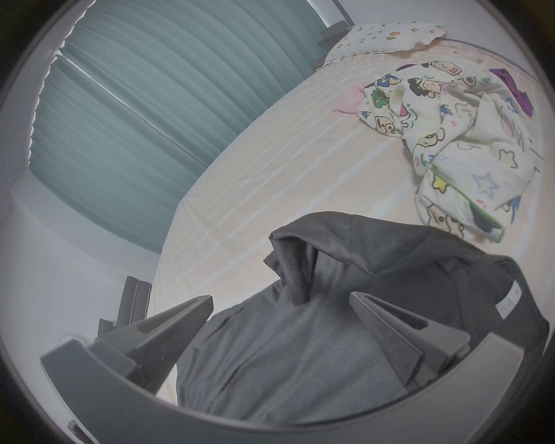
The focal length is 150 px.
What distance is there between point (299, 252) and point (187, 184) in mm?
1605

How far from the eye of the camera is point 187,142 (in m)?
1.12

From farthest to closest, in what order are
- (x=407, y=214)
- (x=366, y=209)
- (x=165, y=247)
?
(x=165, y=247) > (x=366, y=209) > (x=407, y=214)

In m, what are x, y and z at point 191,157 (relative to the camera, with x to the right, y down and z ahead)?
(-0.802, -0.606, 1.217)

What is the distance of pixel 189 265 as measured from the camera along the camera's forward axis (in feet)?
1.33

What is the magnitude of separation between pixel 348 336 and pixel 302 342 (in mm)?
49

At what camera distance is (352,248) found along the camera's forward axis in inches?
5.61

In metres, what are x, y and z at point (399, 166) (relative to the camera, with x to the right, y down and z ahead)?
(0.165, -0.075, 0.161)

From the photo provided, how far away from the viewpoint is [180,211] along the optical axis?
3.012 ft

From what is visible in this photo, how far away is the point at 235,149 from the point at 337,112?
0.58m

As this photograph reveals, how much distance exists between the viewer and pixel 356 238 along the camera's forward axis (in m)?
0.15

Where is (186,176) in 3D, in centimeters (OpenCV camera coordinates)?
(-91.4, -45.7, 132.8)

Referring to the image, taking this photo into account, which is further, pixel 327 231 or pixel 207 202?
pixel 207 202

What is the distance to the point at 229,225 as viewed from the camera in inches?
14.13

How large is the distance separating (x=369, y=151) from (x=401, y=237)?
0.15 metres

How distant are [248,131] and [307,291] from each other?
933 millimetres

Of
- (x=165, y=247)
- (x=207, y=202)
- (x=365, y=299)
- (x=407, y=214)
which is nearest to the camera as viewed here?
(x=365, y=299)

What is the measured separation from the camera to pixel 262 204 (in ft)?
1.02

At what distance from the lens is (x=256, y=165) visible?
43.8cm

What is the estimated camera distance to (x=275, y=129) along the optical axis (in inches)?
19.86

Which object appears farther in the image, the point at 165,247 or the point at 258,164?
the point at 165,247

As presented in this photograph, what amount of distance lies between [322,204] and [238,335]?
23.1cm
